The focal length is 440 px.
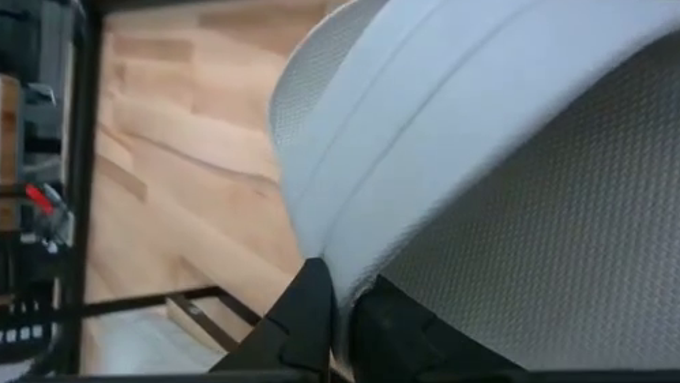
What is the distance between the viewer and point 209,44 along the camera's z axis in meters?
0.373

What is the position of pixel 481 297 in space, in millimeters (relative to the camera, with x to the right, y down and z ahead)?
(45, 34, 146)

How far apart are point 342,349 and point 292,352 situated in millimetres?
31

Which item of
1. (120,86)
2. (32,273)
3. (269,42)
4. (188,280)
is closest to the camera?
(269,42)

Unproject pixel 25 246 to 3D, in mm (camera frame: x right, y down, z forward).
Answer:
(-449, 78, 593)

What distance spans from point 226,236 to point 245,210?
35 millimetres

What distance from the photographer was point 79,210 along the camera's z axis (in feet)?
2.019

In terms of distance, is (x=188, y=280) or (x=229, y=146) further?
(x=188, y=280)

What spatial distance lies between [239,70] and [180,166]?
12.4cm

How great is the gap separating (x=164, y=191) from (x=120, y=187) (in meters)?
0.131

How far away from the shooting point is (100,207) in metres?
0.587

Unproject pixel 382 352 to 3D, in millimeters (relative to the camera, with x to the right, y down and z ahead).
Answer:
(7, 25, 70)

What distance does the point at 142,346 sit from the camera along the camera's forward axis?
0.300 metres

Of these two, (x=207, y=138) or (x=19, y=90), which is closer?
(x=207, y=138)

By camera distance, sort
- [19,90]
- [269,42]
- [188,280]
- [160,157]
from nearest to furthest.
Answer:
[269,42]
[188,280]
[160,157]
[19,90]

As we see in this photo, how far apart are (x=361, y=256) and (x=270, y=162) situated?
22.5 centimetres

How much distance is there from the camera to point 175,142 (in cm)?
41.9

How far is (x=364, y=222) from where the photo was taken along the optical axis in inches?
3.99

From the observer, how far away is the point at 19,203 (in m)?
1.378

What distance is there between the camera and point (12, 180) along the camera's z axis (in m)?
1.356

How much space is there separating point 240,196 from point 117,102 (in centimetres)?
30.6

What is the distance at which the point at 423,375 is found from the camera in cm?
5.7

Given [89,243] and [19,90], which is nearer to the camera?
[89,243]
